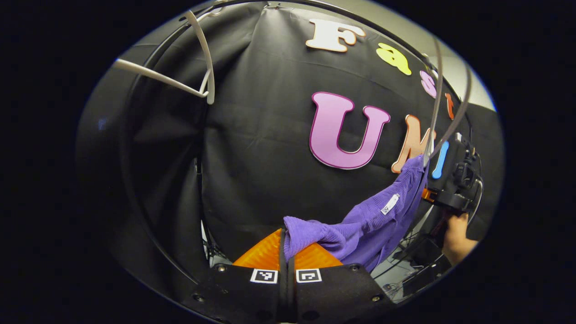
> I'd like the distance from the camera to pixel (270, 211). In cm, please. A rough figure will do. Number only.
49
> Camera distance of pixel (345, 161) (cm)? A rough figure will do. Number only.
50
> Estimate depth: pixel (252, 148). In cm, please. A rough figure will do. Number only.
44
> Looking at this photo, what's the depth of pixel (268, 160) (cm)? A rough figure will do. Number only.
46
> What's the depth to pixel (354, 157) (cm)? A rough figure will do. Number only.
50
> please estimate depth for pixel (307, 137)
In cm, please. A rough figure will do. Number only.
47
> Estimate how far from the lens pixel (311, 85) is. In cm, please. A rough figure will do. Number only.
43
